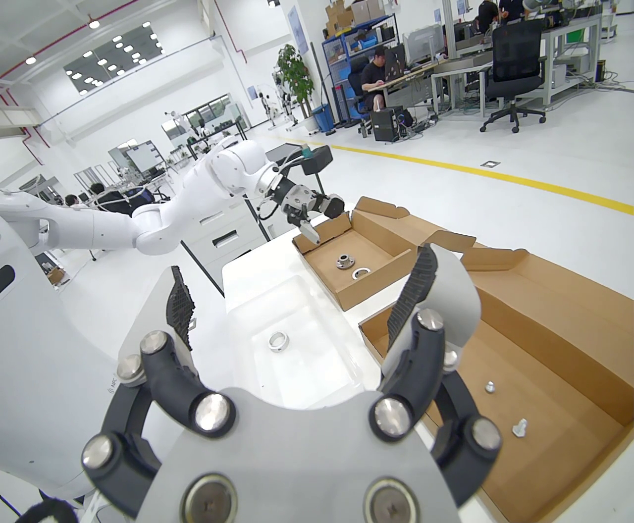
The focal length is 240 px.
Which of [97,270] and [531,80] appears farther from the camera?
[97,270]

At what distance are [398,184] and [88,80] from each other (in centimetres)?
700.6

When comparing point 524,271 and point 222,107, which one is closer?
point 524,271

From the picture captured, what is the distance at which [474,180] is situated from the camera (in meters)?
2.042

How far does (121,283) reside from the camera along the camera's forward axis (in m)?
3.097

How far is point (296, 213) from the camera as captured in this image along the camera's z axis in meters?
0.486

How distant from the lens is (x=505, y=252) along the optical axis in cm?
50.9

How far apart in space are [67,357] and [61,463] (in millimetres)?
164

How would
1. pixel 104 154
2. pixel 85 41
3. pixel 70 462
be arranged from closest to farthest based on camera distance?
pixel 70 462 → pixel 85 41 → pixel 104 154

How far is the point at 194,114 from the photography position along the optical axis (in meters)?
5.591

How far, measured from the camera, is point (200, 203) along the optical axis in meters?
0.531

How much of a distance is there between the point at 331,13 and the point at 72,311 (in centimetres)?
639.5

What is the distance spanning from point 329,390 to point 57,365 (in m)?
0.430

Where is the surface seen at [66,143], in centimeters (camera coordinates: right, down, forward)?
(-550.9, -256.7, 518.6)

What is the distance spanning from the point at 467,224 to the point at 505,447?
1.728 metres

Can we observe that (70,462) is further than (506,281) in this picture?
No

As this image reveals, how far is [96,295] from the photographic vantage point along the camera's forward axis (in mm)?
3109

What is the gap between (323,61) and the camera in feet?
14.936

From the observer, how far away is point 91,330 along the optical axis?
7.956 feet

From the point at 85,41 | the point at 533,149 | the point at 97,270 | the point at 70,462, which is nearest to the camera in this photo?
the point at 70,462

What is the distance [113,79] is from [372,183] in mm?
6354

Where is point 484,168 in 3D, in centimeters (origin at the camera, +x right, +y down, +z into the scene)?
(169.5, -81.2, 214.0)

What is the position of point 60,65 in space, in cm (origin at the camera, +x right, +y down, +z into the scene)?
(-521.7, -404.6, 454.5)
